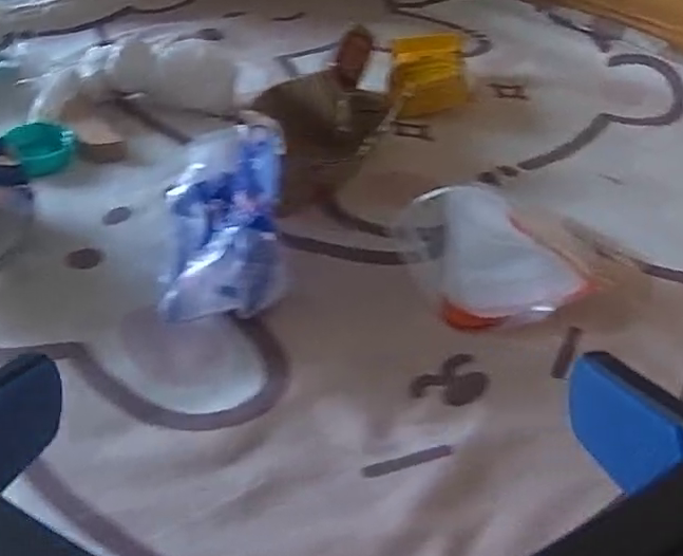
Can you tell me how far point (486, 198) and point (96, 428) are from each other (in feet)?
0.699

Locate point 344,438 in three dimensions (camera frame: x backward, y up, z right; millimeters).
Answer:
(-315, -65, 1)

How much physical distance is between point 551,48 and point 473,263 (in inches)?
12.81

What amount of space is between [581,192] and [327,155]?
15.5 cm

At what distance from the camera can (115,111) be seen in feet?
1.805

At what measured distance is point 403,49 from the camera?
578 millimetres

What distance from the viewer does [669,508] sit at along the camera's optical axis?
0.230ft

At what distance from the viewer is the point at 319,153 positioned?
17.79 inches

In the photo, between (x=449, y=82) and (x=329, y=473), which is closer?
(x=329, y=473)

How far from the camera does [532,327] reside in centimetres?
36.7

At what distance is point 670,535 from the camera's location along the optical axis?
0.066 m

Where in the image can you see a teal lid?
(37, 151)

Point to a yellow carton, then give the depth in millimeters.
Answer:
(428, 72), 535 millimeters

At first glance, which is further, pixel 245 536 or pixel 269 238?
pixel 269 238

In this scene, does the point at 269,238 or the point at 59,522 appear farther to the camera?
the point at 269,238

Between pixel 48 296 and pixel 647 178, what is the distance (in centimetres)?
36.2

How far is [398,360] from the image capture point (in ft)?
1.155

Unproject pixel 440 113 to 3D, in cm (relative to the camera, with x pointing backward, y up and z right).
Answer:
(-54.8, 11.6, 7.1)

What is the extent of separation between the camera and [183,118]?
1.781ft
